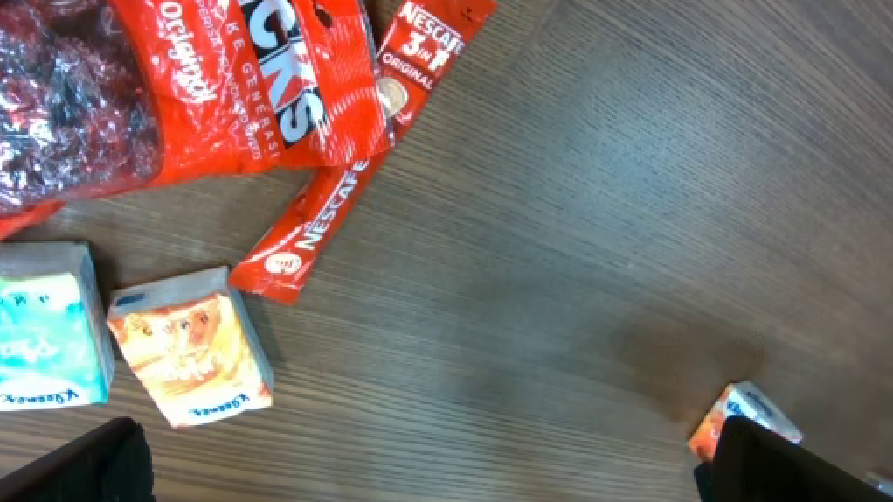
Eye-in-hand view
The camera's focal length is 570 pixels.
The red snack bag near (107, 62) lies ahead of the gripper tips, along the gripper axis, by 0.100 metres.
Distance from the claw tips to the teal tissue pack is estimated at 0.196 metres.
To center on the red snack bag near (107, 62), the arm must translate left.
From the hand camera's perspective, the red snack bag near (107, 62) is offset from the gripper centerline by 0.048 metres up.
